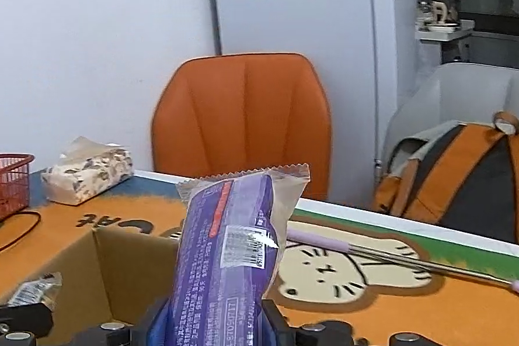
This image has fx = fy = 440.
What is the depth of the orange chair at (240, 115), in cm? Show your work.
Actual size ≈ 46.2 cm
Edges: (158, 101), (331, 131)
Size in the image = sqrt((331 - 158)^2 + (131 - 101)^2) = 176 px
Depth = focal length * actual size / size in the image = 440 * 46.2 / 176 = 115.5 cm
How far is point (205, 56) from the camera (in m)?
1.269
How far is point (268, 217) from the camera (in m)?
0.149
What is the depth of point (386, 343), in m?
0.336
